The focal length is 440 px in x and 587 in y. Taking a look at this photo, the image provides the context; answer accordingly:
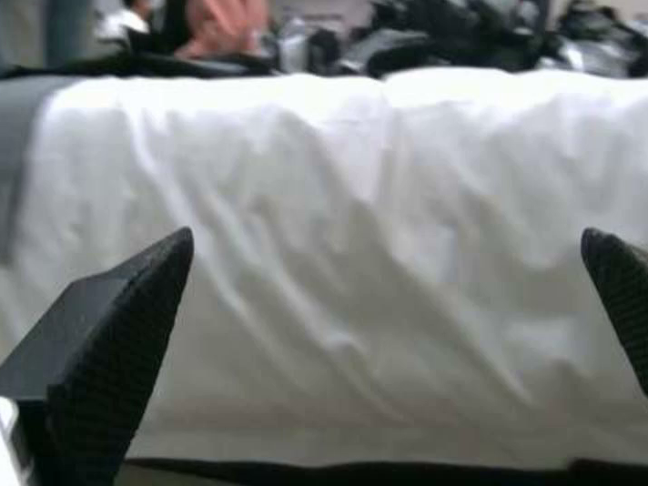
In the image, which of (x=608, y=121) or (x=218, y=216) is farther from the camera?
(x=218, y=216)

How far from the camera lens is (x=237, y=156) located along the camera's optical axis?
0.439 meters

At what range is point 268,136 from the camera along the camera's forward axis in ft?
1.415

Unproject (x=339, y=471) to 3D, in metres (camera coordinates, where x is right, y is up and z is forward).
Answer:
(0.019, -0.201, 0.518)

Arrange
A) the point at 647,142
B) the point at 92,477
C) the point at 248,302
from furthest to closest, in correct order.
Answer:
the point at 248,302
the point at 647,142
the point at 92,477

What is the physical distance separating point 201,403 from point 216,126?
0.724 ft

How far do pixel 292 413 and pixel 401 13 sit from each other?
801 mm

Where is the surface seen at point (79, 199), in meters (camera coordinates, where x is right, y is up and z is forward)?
(-0.259, 0.035, 0.484)

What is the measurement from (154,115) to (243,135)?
0.105 metres

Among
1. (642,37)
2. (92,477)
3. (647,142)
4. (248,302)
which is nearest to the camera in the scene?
(92,477)

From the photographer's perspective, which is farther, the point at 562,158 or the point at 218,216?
the point at 218,216

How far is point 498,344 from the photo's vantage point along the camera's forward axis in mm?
375

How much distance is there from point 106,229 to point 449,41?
30.21 inches

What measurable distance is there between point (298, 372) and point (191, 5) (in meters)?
1.256

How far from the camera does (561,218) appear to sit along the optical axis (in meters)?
0.356

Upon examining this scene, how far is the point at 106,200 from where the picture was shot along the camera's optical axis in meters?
0.475

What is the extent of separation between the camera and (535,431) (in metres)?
0.395

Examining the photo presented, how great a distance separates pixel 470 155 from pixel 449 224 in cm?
4.9

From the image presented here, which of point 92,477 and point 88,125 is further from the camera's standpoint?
point 88,125

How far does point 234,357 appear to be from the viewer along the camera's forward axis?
453 millimetres

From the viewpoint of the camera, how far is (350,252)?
1.336 feet

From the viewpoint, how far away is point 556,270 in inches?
14.11

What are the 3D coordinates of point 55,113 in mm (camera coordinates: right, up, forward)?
(-293, 107, 499)
